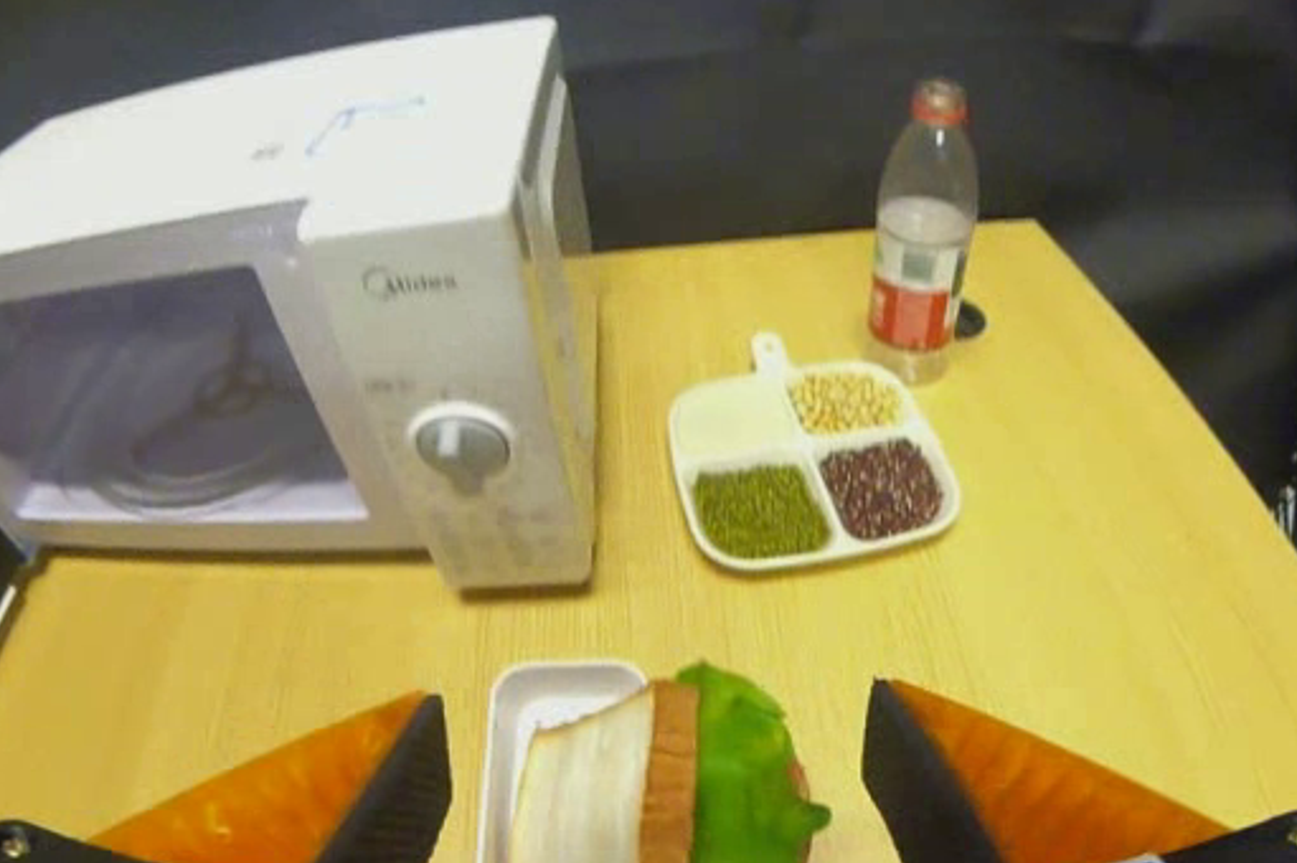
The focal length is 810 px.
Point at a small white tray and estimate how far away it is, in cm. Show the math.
Pixel: (734, 427)
Opposite edges: (673, 471), (927, 422)
Size in the image = √((927 - 673)² + (471 - 422)²) = 259 px
Actual size ≈ 15.9 cm
Depth = focal length × actual size / size in the image = 810 × 15.9 / 259 = 49.7 cm
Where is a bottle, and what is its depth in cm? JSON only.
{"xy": [927, 186], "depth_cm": 44.7}
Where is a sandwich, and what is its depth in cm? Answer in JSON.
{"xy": [691, 790], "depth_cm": 21.1}
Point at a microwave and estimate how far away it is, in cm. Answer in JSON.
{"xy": [285, 206], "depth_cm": 28.9}
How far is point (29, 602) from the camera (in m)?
0.426
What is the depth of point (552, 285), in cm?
36.5
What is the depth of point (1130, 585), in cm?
36.8
